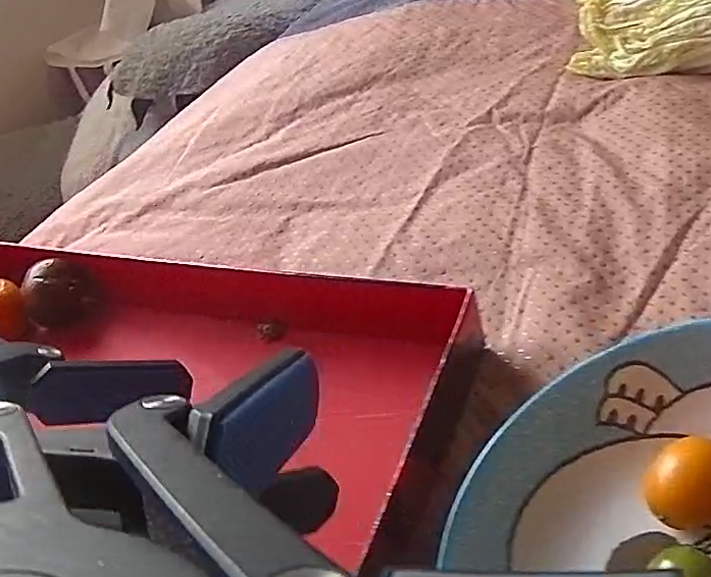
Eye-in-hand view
Q: Taking depth into account, what's the distance between the point at column 448, row 423 and the point at column 418, row 391?
A. 33 millimetres B. 15 millimetres C. 22 millimetres D. 49 millimetres
A: A
Q: Taking depth into account, what's the distance between the point at column 85, row 174 and the point at column 13, row 112?
A. 404 millimetres B. 228 millimetres
A: A
Q: Taking depth into account, what's the distance between the point at column 4, row 149 and the point at column 116, row 24?
A. 1038 millimetres B. 672 millimetres C. 435 millimetres D. 282 millimetres
A: D
Q: Seen from the camera, which is farther off, the point at column 85, row 174 or the point at column 587, row 46?
A. the point at column 85, row 174 B. the point at column 587, row 46
A: A
Q: The point at column 4, row 149 and the point at column 418, row 391: which one is nearer to the camera?
A. the point at column 4, row 149 B. the point at column 418, row 391
A: B
Q: Checking: how far is the point at column 13, row 112 from my camera right now?
A. 1319 millimetres B. 685 millimetres
A: A
